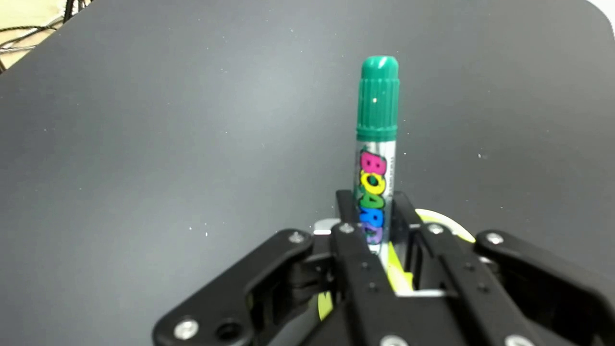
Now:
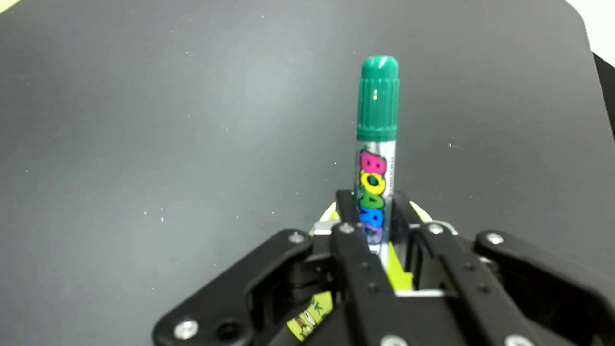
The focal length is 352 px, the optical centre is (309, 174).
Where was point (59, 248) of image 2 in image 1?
[113, 263]
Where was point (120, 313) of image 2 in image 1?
hidden
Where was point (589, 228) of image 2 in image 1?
out of view
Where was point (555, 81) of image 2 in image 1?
[583, 88]
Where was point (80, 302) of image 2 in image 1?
[135, 315]
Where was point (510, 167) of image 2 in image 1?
[540, 177]
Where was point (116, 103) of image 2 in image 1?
[159, 121]
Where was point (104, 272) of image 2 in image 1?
[155, 286]
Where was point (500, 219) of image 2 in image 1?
[531, 231]
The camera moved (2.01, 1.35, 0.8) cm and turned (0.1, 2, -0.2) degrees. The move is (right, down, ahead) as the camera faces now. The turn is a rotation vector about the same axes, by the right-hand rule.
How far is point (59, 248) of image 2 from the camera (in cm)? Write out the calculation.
Same point in image 1: (113, 263)
Lens distortion: small
Without the rotation = (113, 263) rotated by (-0.1, -2, 0.2) degrees = (96, 265)
Disparity in x = 96 - 59 = 37 px
Pixels from centre = 96 - 309 = -213 px
Depth = (focal length · move right - pixels from centre · move ahead) / disparity = (352 · 2.01 - (-213) · 0.8) / 37 = (707.52 - (-170.4)) / 37 = 877.92 / 37 = 23.7 cm
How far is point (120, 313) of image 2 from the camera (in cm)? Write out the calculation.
Same point in image 1: hidden, so can't triangulate
Depth ≈ 22.8 cm
